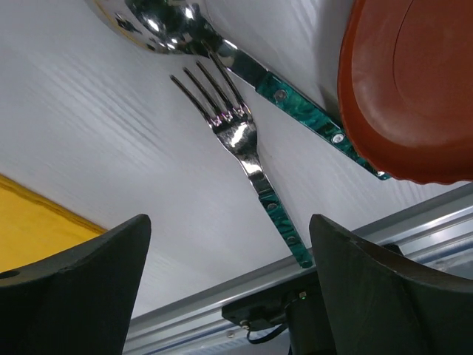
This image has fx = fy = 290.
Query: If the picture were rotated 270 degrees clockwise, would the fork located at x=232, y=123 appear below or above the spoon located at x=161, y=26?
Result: Above.
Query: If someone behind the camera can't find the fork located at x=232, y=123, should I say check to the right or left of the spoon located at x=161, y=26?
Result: Right.
